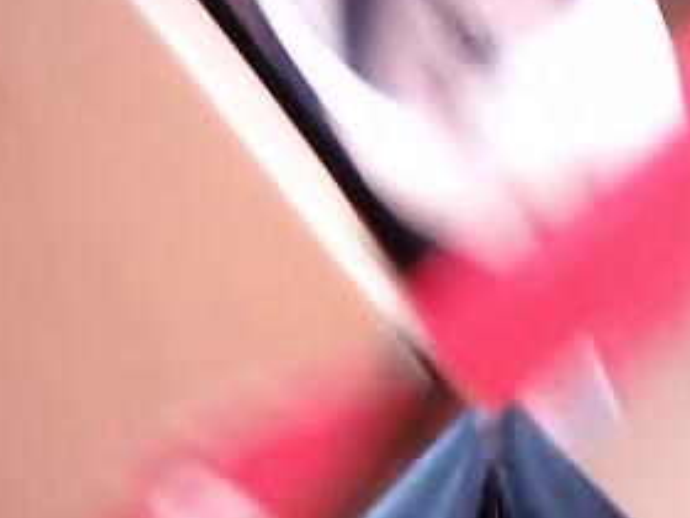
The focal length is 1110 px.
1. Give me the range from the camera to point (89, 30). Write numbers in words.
Eight inches
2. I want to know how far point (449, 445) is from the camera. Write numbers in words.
Five inches
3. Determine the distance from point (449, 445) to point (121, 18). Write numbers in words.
Four inches
